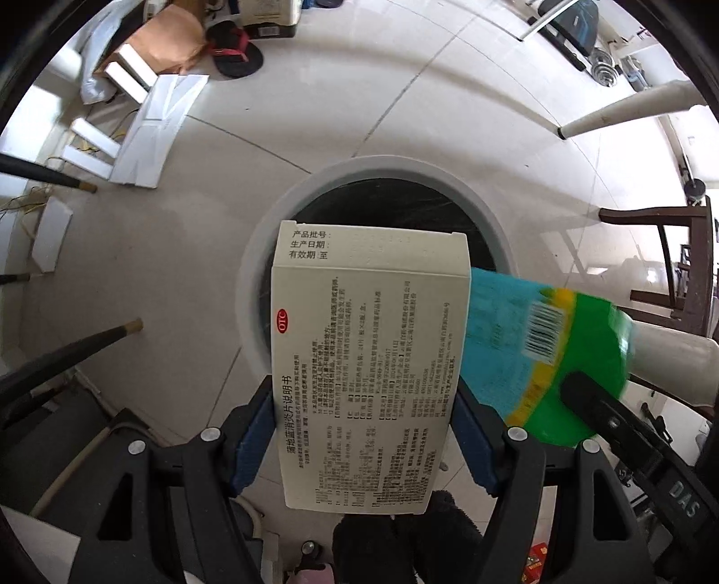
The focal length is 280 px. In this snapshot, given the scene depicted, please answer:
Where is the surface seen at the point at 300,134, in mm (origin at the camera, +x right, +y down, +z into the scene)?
(-110, -323, 438)

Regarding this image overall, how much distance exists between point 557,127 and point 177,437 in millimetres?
1318

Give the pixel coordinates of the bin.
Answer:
(252, 279)

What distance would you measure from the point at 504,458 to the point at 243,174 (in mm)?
533

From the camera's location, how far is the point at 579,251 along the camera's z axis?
60.0cm

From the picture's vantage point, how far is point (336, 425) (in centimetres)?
9.7

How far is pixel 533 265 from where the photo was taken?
0.572 meters

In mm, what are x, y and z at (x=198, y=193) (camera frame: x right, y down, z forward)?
(-302, -212, 423)

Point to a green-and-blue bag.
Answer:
(539, 351)

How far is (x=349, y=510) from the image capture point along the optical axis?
10.5 centimetres

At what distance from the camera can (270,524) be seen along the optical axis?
0.567 metres

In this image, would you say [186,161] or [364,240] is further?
[186,161]

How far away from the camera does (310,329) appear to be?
9.2cm

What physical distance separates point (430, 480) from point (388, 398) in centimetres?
4.9

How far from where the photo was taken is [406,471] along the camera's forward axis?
0.101 meters

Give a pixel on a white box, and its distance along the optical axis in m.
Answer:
[369, 360], 0.094 m

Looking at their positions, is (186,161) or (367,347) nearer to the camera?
(367,347)

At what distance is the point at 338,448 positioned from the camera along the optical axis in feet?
0.323

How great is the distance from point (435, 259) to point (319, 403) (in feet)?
0.217

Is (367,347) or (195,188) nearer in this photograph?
(367,347)
